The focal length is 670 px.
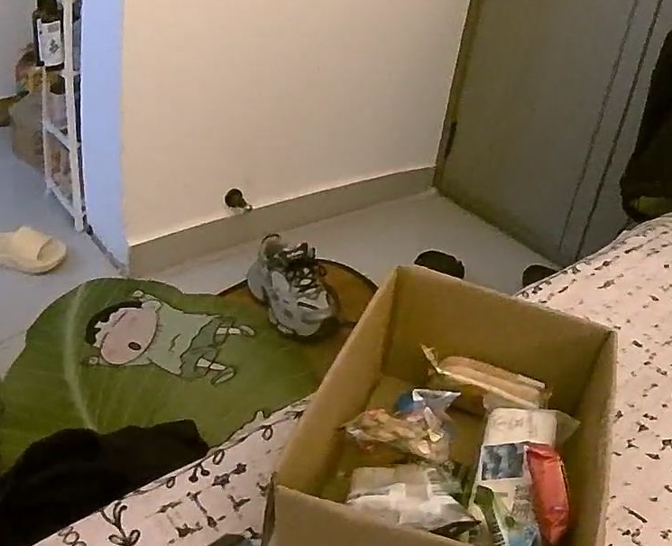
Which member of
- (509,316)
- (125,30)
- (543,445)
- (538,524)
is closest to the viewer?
(538,524)

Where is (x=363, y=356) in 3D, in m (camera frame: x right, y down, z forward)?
(0.017, 0.052, 0.416)

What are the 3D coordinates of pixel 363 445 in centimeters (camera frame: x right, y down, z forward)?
(1.5, 10.2, 39.0)

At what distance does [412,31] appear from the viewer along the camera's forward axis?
62.64 inches

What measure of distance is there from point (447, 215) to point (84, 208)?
93.5 centimetres

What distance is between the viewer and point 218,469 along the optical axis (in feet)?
1.303

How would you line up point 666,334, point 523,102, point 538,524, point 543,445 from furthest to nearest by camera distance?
point 523,102 → point 666,334 → point 543,445 → point 538,524

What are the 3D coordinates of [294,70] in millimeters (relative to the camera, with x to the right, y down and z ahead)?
(-105, -447, 1448)

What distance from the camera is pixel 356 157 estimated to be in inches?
66.36

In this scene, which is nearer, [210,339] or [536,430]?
[536,430]

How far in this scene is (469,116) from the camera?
69.52 inches

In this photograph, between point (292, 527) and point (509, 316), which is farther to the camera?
point (509, 316)

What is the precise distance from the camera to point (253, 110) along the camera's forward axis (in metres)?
1.436

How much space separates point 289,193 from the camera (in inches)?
63.31

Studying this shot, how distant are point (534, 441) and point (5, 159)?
6.370 feet

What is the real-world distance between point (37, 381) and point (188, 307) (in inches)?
13.42

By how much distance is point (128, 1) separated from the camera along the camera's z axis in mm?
1138

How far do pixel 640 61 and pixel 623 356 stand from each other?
41.32 inches

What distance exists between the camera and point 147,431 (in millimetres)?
983

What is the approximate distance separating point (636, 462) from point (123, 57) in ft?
3.691

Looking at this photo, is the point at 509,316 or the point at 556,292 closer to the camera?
the point at 509,316

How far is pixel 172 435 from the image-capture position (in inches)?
38.87

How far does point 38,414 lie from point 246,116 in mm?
743
